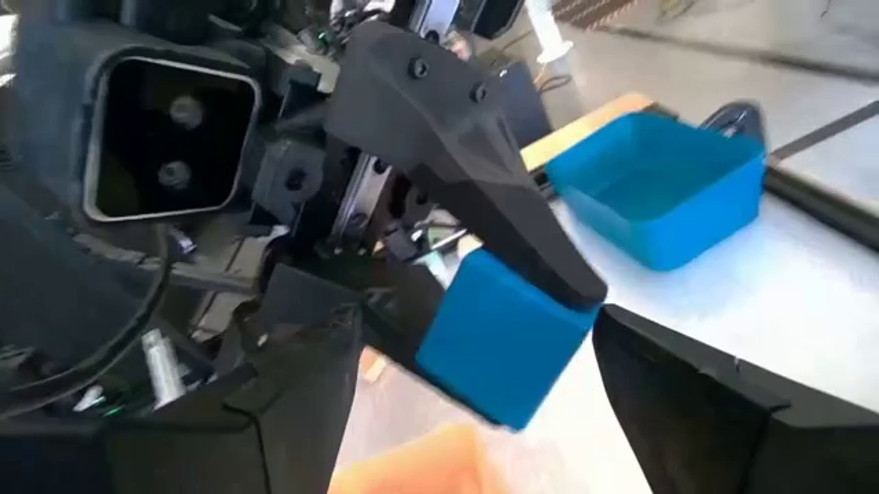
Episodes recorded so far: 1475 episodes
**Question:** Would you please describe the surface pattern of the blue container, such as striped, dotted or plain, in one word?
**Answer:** Plain

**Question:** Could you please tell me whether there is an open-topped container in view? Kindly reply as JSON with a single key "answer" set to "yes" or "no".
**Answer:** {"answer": "yes"}

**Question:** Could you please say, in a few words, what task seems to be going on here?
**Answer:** Robot arms handling a blue block

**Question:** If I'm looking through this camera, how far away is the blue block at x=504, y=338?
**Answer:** approximately 0.102m

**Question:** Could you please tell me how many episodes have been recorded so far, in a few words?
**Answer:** 1475 episodes

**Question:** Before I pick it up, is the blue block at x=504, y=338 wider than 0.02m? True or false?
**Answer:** true

